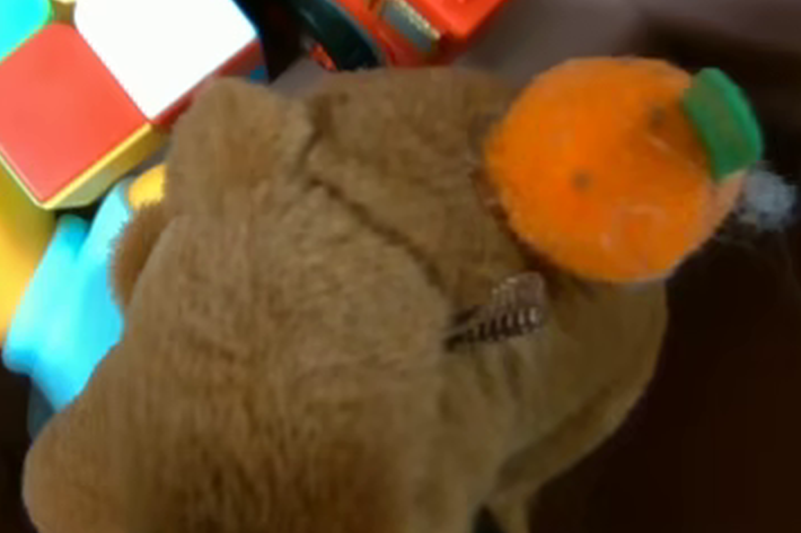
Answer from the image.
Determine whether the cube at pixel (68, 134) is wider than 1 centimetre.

Yes.

